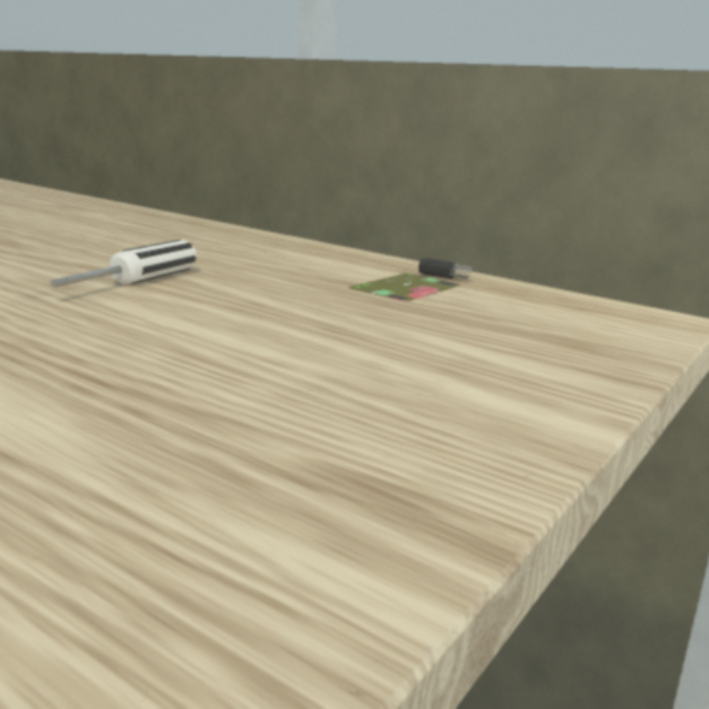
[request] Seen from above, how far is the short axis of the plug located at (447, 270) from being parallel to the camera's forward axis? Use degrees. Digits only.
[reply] 27
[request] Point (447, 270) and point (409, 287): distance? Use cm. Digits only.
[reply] 5
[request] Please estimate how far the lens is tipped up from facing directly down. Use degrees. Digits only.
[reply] 72
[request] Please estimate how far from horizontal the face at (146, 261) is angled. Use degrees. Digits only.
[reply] 68
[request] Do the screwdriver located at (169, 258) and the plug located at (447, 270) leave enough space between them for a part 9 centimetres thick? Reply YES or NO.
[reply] YES
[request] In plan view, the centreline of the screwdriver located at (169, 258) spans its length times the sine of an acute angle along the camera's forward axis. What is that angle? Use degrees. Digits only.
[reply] 67
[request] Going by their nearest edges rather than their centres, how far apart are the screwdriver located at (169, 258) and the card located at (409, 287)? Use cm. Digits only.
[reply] 12
